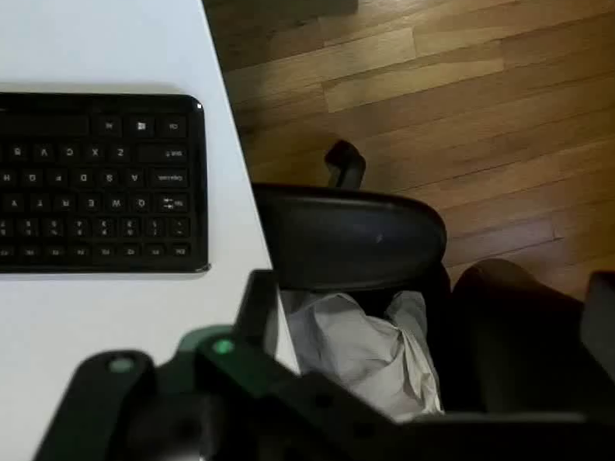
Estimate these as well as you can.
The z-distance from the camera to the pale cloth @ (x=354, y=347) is 26.4 in.
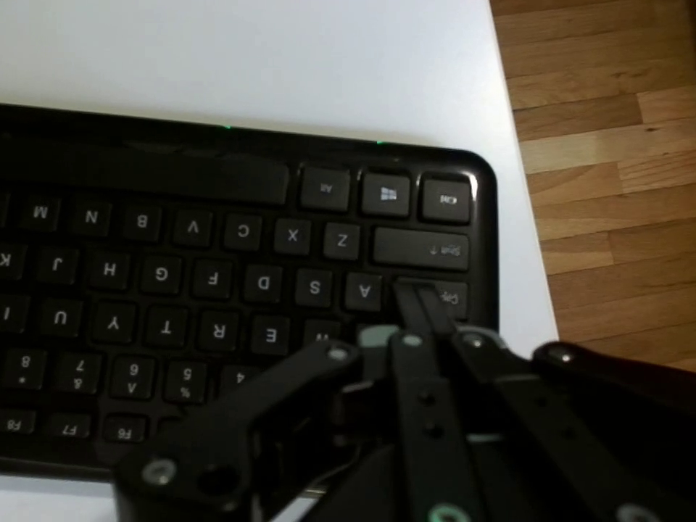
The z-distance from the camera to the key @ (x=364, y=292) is 7.9 in.
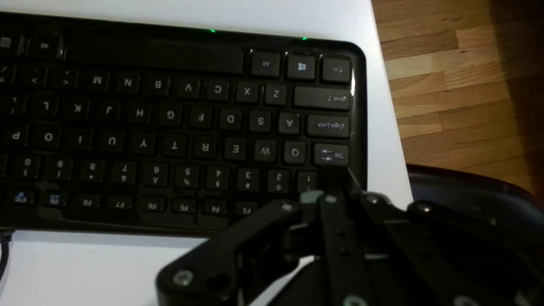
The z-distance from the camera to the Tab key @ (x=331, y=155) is 7.9 in.
